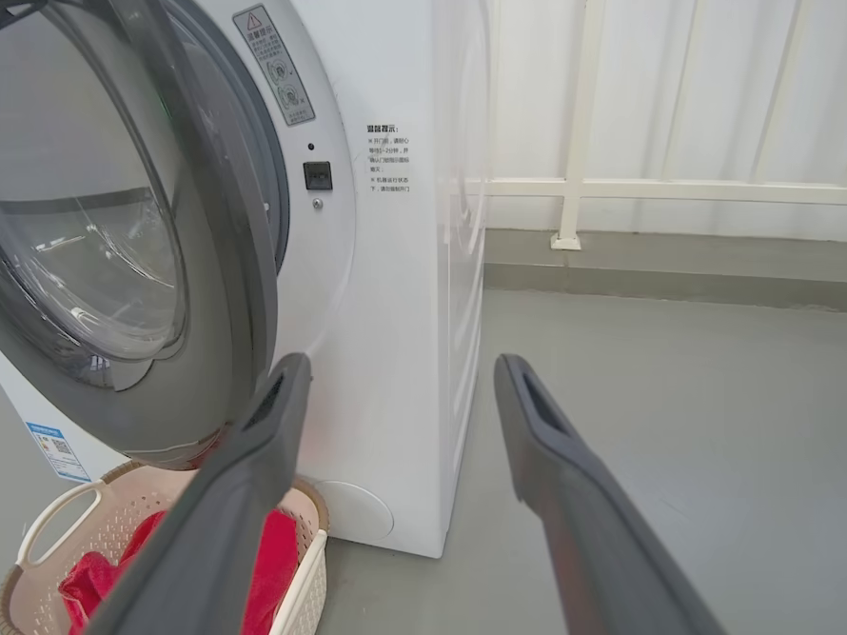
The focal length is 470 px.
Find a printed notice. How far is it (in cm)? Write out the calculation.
Position in the image: (389, 160)
Edges: (387, 124), (390, 194)
Apparent size = √((390 − 387)² + (194 − 124)²) = 70 px
Actual size ≈ 4.7 cm
Depth = focal length × actual size ÷ apparent size = 470 × 4.7 ÷ 70 = 31.6 cm
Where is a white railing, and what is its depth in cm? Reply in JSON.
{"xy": [702, 190], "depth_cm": 101.5}
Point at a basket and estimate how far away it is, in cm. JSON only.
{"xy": [140, 488], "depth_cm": 54.4}
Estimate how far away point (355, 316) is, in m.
0.390
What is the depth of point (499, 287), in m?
1.128
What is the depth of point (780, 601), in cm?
46.9
